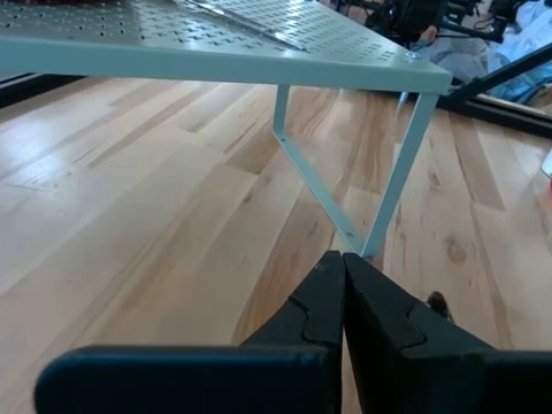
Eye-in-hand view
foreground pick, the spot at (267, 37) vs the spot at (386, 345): spot at (386, 345)
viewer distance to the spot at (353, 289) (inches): 3.3
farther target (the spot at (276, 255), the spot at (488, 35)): spot at (488, 35)
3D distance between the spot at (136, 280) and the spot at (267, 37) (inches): 6.8
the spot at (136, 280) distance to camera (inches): 9.9
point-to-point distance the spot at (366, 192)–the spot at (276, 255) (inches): 5.6
